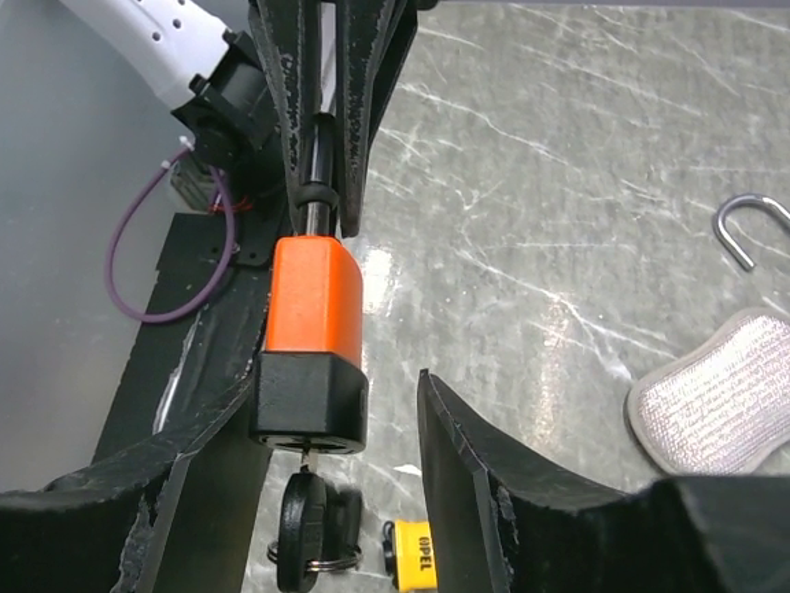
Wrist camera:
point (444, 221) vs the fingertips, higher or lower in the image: higher
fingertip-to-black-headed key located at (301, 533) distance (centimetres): 5
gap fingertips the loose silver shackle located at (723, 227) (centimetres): 45
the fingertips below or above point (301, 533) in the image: above
